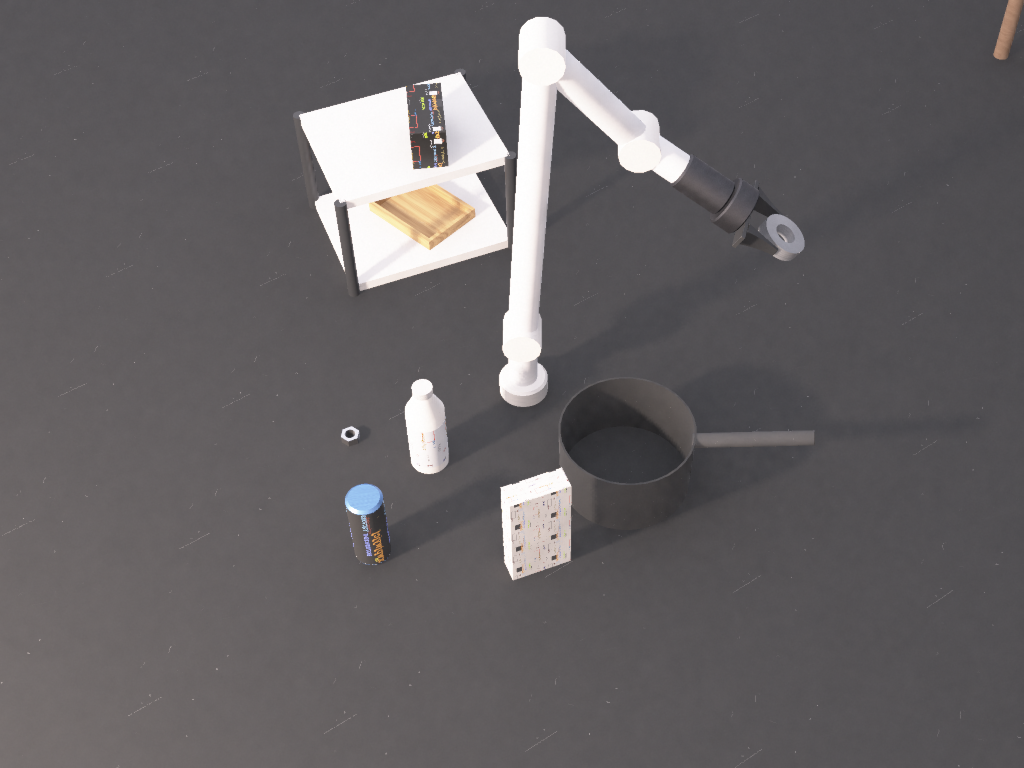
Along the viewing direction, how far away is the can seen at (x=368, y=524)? 199 centimeters
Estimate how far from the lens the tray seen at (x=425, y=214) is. 252 centimeters
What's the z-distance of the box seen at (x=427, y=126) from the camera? 227 centimeters
